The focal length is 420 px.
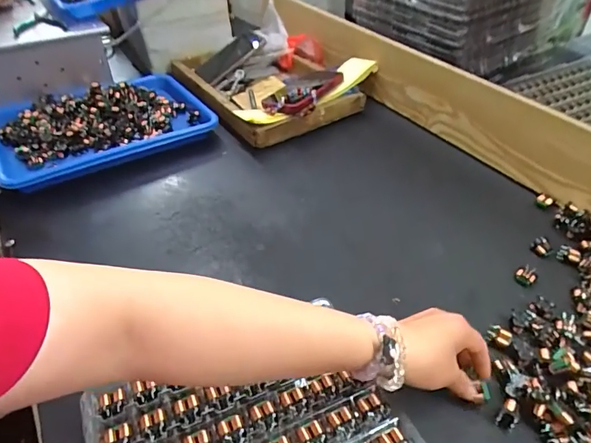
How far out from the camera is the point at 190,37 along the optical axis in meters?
0.930

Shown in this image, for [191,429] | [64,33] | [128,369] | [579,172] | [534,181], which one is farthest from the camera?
[64,33]

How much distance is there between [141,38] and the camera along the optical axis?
90.1cm

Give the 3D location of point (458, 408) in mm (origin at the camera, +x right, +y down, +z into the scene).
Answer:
(146, 168, 380)

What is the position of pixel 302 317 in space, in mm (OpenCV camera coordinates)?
(5, 71, 311)

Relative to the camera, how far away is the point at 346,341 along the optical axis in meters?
0.311

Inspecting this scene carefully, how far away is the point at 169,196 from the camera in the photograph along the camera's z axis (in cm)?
61.1

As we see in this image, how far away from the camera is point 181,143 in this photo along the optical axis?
0.704m

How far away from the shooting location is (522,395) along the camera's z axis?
0.379 metres

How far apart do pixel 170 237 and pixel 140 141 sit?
0.680 feet

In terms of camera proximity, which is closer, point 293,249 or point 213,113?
point 293,249

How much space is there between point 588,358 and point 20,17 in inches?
40.47

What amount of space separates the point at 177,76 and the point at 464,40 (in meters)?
0.579

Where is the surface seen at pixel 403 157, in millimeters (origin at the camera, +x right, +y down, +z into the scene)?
(177, -105, 697)

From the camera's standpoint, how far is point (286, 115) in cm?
71.7

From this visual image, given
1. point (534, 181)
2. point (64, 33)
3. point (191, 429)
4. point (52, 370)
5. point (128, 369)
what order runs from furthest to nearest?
point (64, 33), point (534, 181), point (191, 429), point (128, 369), point (52, 370)

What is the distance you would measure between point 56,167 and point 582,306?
69.8cm

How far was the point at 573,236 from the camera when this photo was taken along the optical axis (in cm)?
54.4

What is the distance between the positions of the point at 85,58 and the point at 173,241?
0.453 m

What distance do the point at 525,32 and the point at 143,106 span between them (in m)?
0.807

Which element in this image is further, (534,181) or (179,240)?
(534,181)

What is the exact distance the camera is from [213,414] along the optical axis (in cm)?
35.0

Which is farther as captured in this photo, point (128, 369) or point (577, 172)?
point (577, 172)
